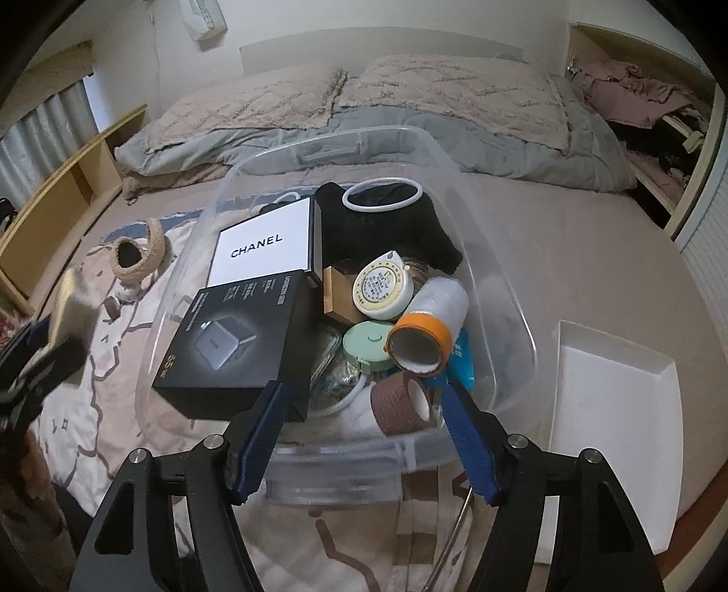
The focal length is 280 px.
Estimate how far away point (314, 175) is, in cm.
65.8
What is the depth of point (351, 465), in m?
0.114
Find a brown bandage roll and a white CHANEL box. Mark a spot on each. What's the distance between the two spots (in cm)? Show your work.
Brown bandage roll: pixel (400, 405), depth ≈ 15.7 cm
White CHANEL box: pixel (279, 241), depth ≈ 22.6 cm
Gap across the image ≈ 14.9 cm
Depth gap = 22.6 − 15.7 = 6.9 cm
Total distance = √(gap across the image² + depth gap²) = √(14.9² + 6.9²) = 16.4 cm
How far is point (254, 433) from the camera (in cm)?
8.0
